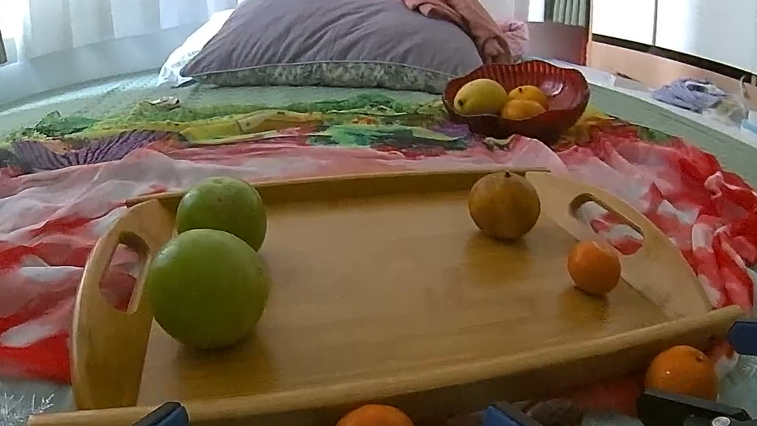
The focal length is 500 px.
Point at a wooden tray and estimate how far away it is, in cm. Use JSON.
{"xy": [392, 301], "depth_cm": 27.8}
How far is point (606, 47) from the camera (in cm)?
146.7
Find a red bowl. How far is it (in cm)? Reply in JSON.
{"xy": [569, 102], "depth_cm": 61.5}
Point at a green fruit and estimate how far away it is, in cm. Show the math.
Location: (229, 204)
Edge pixels: (181, 200), (266, 219)
Apparent size = √((266 − 181)² + (219 − 200)²) = 87 px
True size ≈ 5.4 cm
Distance from the camera = focal length × true size / apparent size = 500 × 5.4 / 87 = 31.0 cm
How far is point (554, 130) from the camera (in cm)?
58.7
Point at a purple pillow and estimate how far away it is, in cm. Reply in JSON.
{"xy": [292, 33], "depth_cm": 96.9}
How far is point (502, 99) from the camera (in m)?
0.627
